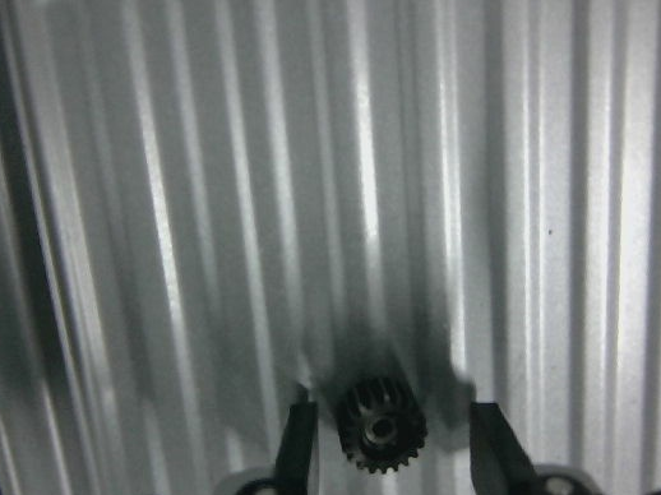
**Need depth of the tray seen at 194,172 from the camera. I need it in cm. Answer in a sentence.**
I'd say 14.0 cm.

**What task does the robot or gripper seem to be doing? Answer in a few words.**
Picking up or placing a gear

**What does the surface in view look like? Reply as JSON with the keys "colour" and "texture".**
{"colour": "silvery grey", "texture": "ribbed"}

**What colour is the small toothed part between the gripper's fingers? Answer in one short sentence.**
It is black or very dark grey.

